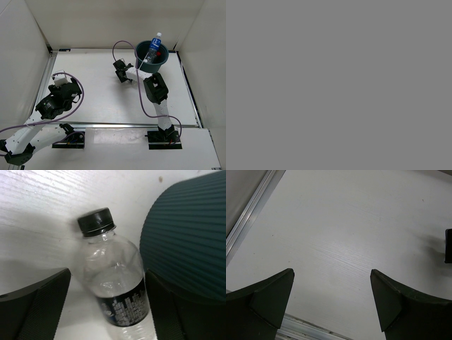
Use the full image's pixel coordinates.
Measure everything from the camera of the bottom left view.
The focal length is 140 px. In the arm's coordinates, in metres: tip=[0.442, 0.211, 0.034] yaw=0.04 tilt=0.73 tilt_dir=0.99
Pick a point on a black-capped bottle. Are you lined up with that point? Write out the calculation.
Black-capped bottle: at (113, 287)
Where the gripper would land if it went straight down: (107, 272)
Error right in the image ≈ -0.009 m (measured in the arm's xy plane; from this camera angle, the point appears right of the landing spot)
Error up in the image ≈ 0.001 m
Image right, in the arm's axes = (cos(yaw), sin(yaw)) = (cos(0.04), sin(0.04)) = (0.999, 0.040)
Image up, in the arm's axes = (-sin(yaw), cos(yaw)) = (-0.040, 0.999)
Move = error right × image right + error up × image up = -0.009 × (0.999, 0.040) + 0.001 × (-0.040, 0.999) = (-0.009, 0.001) m
Target = tip + move = (0.442, 0.211) + (-0.009, 0.001) = (0.433, 0.212) m
Length of the move = √((-0.009)² + 0.001²) = 0.009 m
Lined up (within 0.02 m)? 0.009 < 0.02, so yes
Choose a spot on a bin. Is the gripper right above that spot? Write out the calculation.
Bin: at (187, 237)
Where the gripper would land if it went straight down: (107, 272)
Error right in the image ≈ 0.054 m
Error up in the image ≈ 0.042 m
Image right, in the arm's axes = (cos(yaw), sin(yaw)) = (cos(0.04), sin(0.04)) = (0.999, 0.040)
Image up, in the arm's axes = (-sin(yaw), cos(yaw)) = (-0.040, 0.999)
Move = error right × image right + error up × image up = 0.054 × (0.999, 0.040) + 0.042 × (-0.040, 0.999) = (0.052, 0.044) m
Target = tip + move = (0.442, 0.211) + (0.052, 0.044) = (0.494, 0.255) m
Length of the move = √(0.052² + 0.044²) = 0.068 m
Lined up (within 0.02 m)? 0.068 ≥ 0.02, so no
